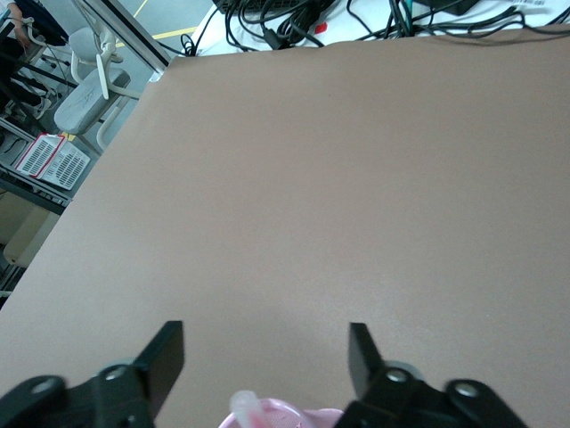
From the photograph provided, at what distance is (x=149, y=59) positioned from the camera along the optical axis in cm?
68.8

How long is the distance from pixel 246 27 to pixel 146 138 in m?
0.270

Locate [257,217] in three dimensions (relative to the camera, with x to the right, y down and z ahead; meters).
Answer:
(-0.035, -0.001, 0.408)

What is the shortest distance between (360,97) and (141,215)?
14.20 inches

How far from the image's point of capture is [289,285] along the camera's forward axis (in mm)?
345

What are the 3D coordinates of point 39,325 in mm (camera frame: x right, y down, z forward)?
(-385, 168, 531)

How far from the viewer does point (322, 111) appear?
1.424 ft

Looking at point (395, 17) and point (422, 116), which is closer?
point (422, 116)

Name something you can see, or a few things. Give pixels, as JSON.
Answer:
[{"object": "pink cup", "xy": [282, 417]}]

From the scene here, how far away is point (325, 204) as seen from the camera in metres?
0.368

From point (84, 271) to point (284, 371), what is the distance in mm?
393

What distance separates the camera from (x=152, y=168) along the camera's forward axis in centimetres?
57.4

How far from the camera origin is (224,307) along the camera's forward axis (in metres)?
0.373

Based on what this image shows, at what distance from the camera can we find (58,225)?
652 mm

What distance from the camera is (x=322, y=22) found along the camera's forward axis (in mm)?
536

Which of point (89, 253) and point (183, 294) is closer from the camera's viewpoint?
point (183, 294)

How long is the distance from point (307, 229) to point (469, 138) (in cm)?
17.8

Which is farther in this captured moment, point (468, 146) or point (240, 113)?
point (240, 113)
